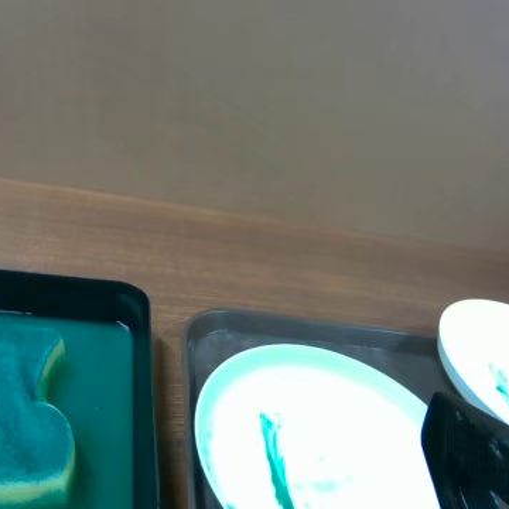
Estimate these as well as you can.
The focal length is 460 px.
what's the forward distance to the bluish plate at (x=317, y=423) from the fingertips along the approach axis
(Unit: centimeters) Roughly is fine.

That'd be 17 centimeters.

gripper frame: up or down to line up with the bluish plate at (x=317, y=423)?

Go down.

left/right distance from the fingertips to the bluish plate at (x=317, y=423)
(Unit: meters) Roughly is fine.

I'd say 0.09 meters to the right.

